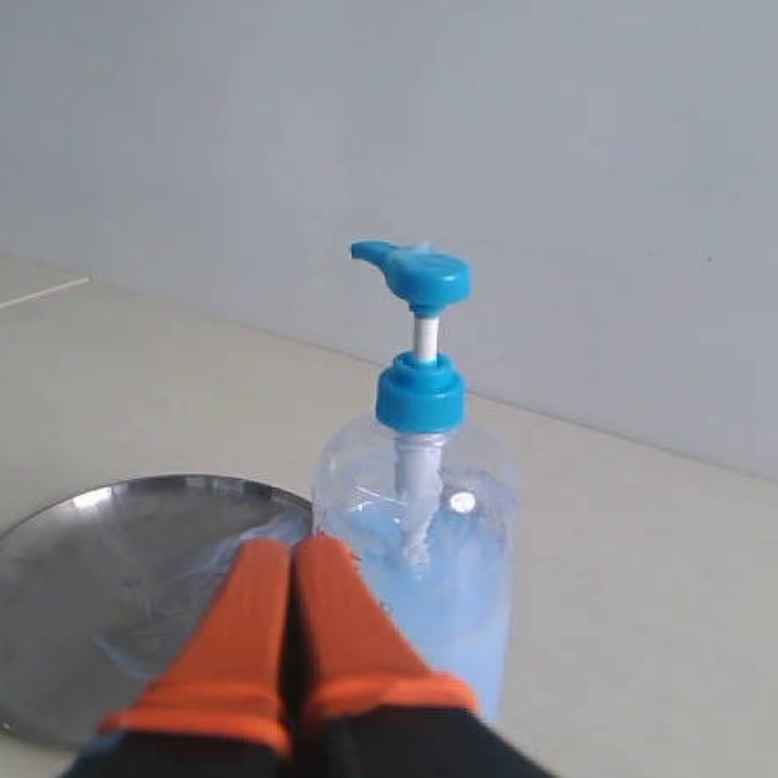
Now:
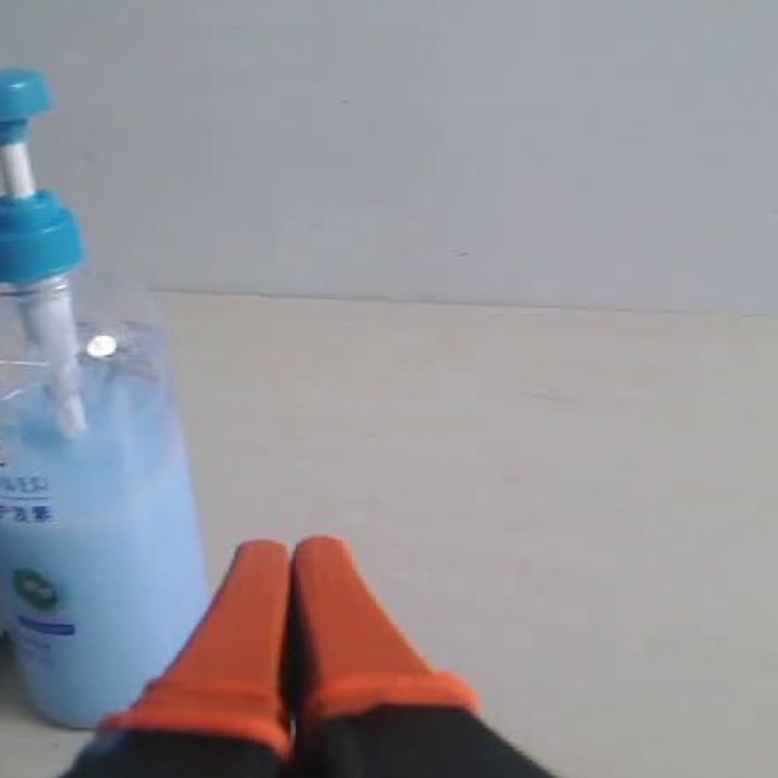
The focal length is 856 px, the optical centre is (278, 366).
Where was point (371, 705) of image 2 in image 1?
on the gripper
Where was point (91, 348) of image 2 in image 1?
[453, 502]
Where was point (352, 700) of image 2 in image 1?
on the gripper
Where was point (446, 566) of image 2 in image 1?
out of view
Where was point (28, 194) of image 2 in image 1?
[431, 359]
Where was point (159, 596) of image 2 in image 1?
hidden
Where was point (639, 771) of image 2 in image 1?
out of view
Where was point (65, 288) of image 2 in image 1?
[441, 444]
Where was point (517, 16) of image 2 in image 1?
out of view
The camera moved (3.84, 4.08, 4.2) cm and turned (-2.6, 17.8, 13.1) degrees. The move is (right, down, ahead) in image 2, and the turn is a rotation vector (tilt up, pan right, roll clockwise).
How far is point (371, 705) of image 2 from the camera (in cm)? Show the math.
In image 1: it moves with the camera, so can't triangulate
Depth by eye: about 7.7 cm
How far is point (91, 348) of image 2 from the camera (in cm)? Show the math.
In image 1: (453, 502)
Lens distortion: small
Without the rotation = (453, 502) rotated by (2.6, -17.8, -13.1) degrees = (208, 448)
Shift in x = 208 - 91 = 117 px
Pixels from centre = 208 - 278 = -70 px
Depth = (focal length * move right - pixels from centre * move ahead) / shift = (856 * 3.84 - (-70) * 4.2) / 117 = (3287.04 - (-294)) / 117 = 3581.04 / 117 = 30.6 cm
